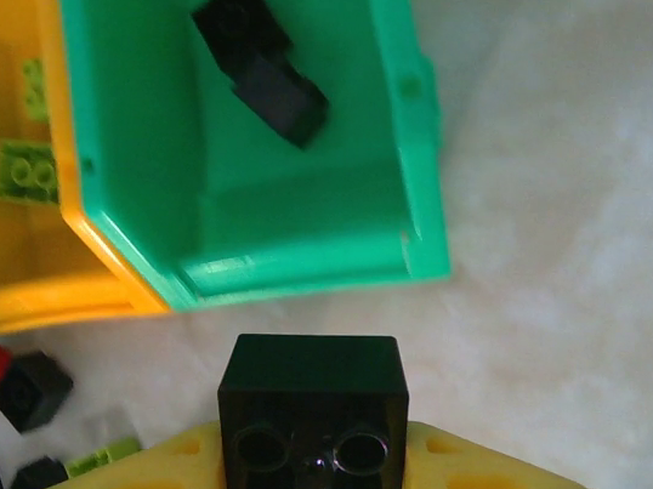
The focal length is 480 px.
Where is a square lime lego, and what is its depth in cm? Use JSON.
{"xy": [26, 178], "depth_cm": 25.0}
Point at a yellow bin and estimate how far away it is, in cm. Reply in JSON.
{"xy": [4, 265], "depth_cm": 25.8}
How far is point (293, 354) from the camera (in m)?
0.091
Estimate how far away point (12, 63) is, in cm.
27.8
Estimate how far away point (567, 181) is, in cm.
19.1
